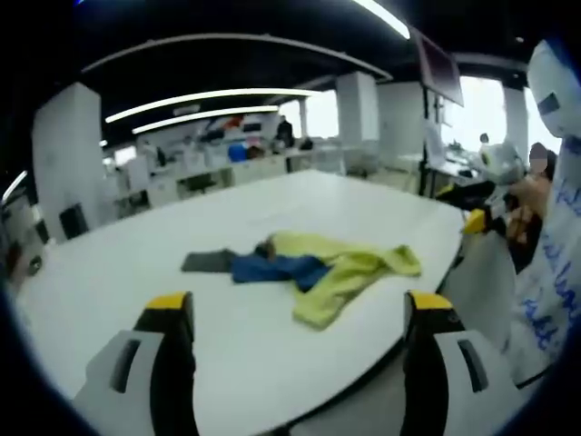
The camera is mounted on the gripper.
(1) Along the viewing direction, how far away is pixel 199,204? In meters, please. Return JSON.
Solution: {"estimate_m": 0.919}
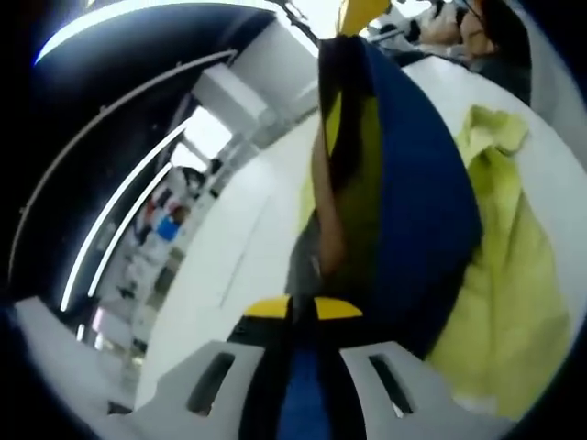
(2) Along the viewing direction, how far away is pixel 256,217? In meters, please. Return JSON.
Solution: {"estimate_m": 0.453}
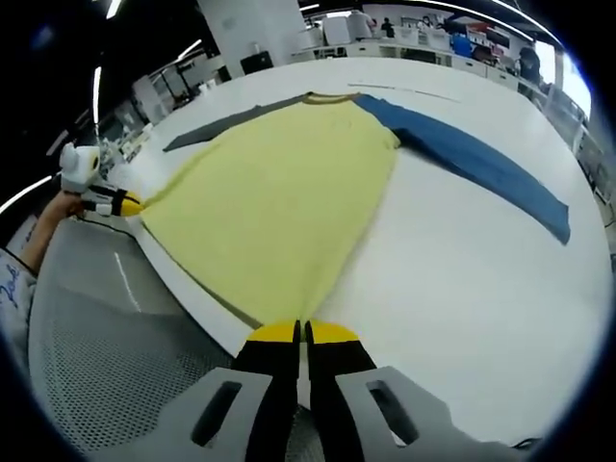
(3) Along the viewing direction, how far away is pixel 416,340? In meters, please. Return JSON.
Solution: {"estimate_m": 0.110}
